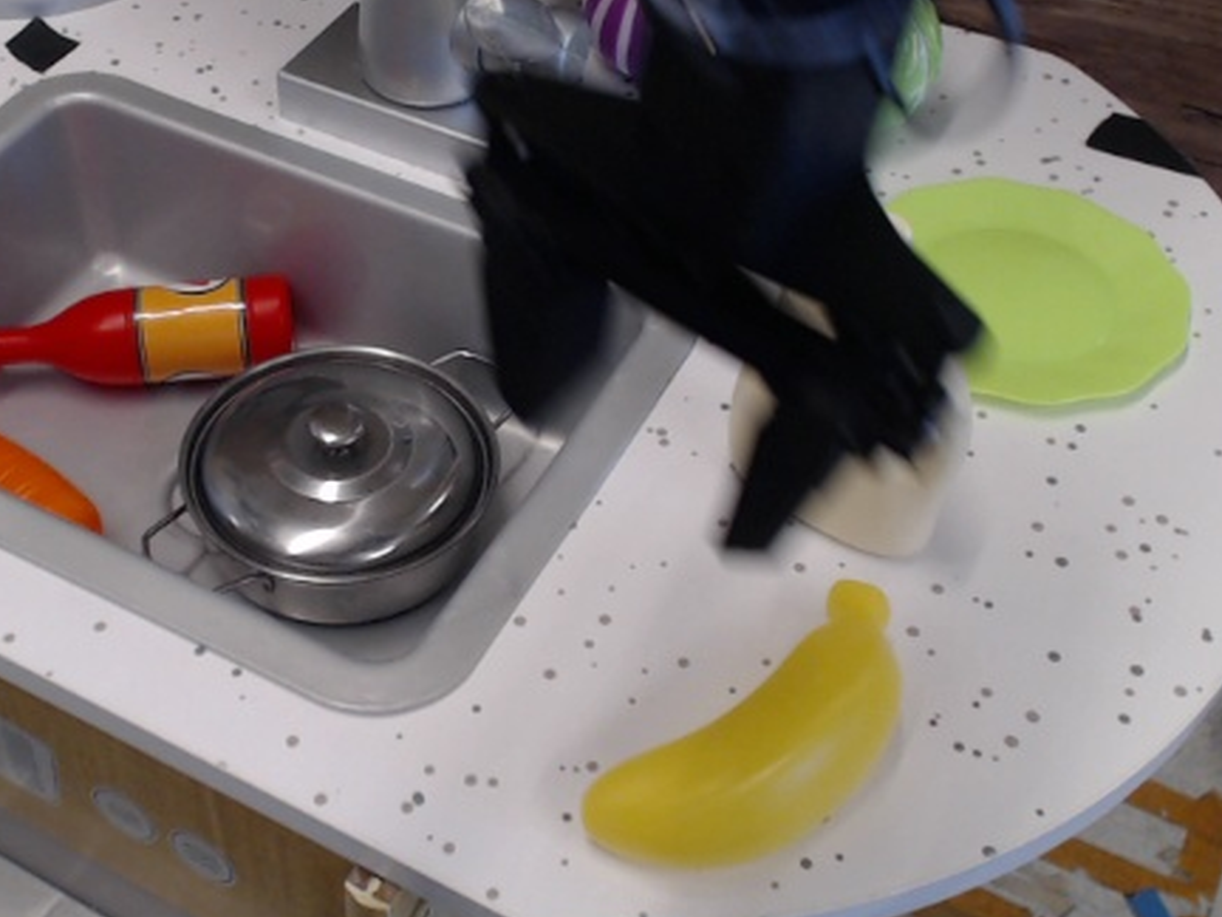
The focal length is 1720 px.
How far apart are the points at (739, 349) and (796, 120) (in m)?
0.05
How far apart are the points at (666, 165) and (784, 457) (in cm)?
5.7
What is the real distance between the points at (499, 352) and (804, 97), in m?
0.10
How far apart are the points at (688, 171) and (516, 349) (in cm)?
6.5
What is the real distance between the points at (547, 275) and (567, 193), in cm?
1.6
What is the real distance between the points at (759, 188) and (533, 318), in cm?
6.4
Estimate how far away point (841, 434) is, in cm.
30.0
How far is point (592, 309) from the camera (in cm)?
35.4
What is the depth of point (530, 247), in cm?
31.7
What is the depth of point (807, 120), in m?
0.28
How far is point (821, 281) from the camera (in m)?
0.29
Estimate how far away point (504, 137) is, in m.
0.32
